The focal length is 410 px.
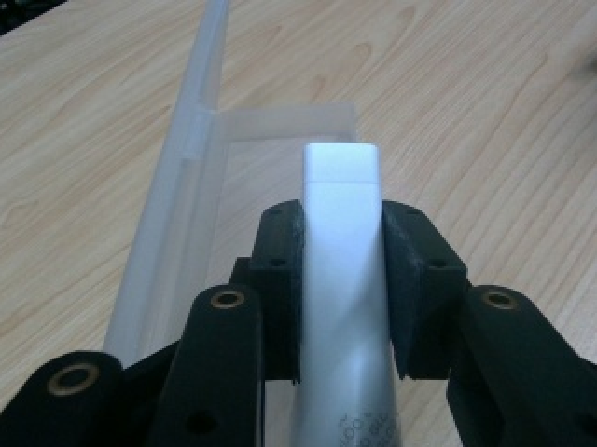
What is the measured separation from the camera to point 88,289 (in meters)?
0.185

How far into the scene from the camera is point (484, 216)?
179mm

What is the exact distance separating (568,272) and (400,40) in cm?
17.3

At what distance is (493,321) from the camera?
0.214ft

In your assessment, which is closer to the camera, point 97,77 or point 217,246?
point 217,246

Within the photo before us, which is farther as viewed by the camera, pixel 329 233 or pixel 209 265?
pixel 209 265

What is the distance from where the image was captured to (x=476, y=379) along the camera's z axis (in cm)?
6.4

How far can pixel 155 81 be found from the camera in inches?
10.47

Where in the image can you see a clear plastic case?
[189,196]

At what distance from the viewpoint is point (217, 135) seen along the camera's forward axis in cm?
22.8

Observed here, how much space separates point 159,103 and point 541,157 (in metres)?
0.217

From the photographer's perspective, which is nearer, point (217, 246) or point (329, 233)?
point (329, 233)

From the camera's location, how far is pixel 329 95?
0.236 metres

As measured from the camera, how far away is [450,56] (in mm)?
242

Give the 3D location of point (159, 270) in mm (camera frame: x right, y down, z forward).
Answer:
(-30, 10, 89)

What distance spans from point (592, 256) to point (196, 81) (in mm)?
165

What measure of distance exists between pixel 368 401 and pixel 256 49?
24.7cm

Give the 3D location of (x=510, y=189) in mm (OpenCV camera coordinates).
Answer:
(98, -16, 185)
